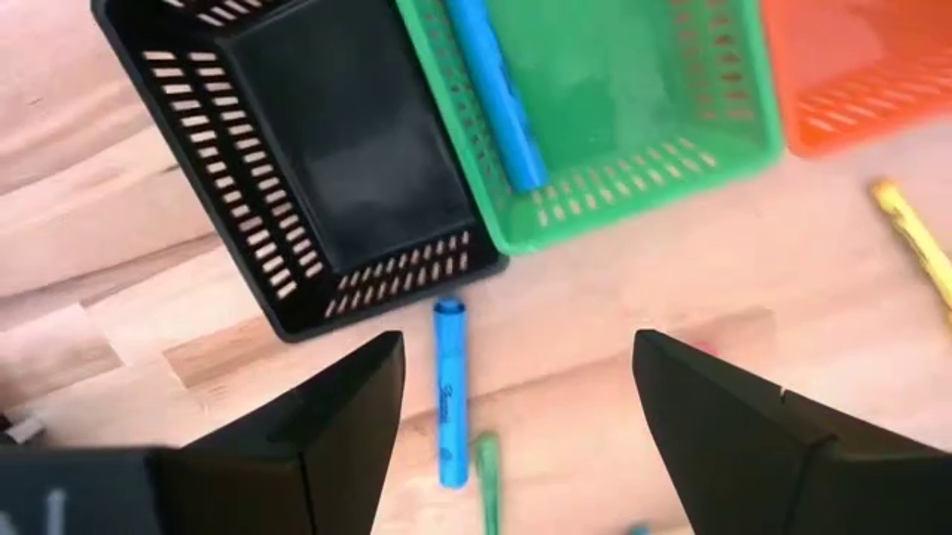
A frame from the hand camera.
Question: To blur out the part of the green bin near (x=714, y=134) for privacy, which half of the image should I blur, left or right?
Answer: right

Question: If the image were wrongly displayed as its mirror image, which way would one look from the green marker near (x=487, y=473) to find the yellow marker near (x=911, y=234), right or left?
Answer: left

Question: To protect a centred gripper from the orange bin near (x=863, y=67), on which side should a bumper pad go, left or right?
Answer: right

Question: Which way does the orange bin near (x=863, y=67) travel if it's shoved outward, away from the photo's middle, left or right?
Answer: right

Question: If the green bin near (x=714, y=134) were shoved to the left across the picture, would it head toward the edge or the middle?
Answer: the middle

